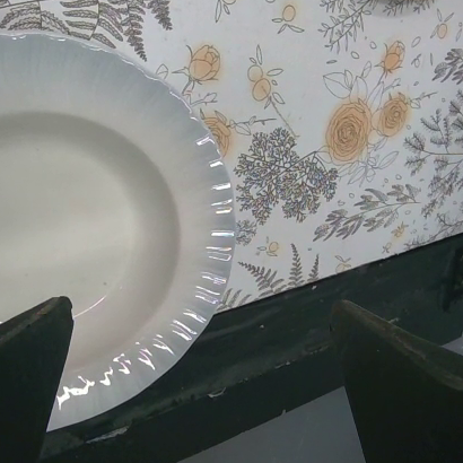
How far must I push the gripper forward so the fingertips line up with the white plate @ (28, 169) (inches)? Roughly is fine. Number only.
3
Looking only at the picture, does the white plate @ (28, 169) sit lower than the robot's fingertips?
no
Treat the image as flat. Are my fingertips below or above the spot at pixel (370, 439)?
above
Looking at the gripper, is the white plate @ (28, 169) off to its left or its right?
left
